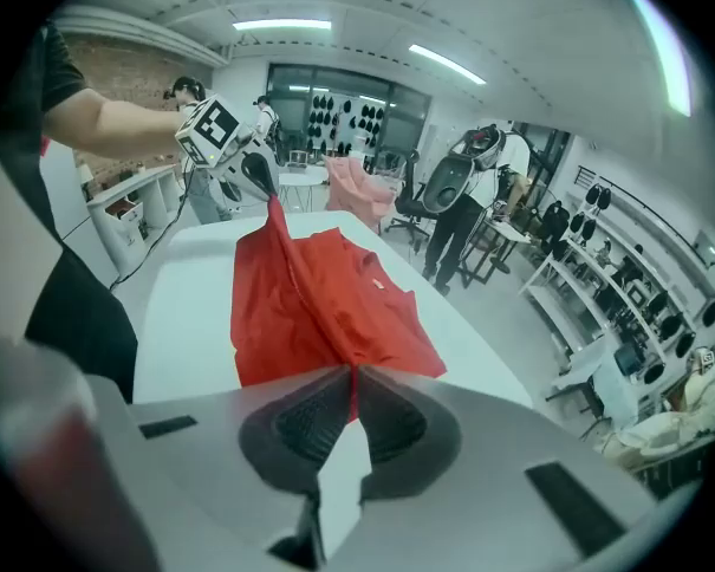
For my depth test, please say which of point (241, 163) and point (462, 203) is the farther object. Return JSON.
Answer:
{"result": "point (462, 203)"}
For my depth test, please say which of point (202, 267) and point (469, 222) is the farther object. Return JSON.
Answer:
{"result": "point (469, 222)"}
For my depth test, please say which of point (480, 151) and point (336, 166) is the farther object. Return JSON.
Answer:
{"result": "point (336, 166)"}
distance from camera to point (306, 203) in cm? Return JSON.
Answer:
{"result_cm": 263.9}
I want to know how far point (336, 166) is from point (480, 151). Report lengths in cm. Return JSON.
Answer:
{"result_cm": 136.8}
